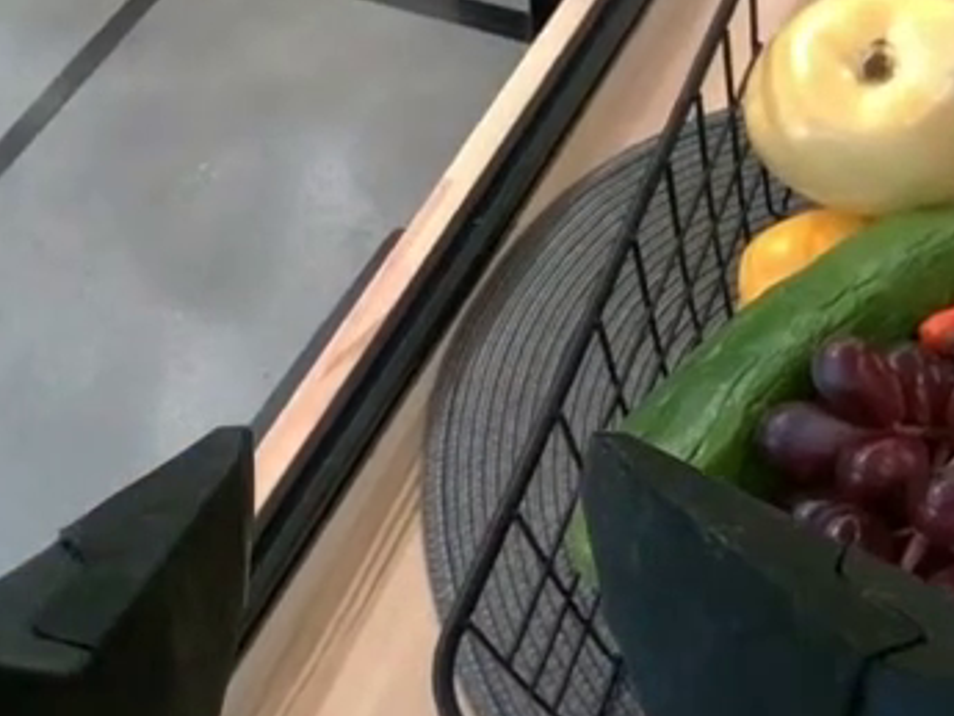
measured fingertip distance to the cucumber (cm) = 20
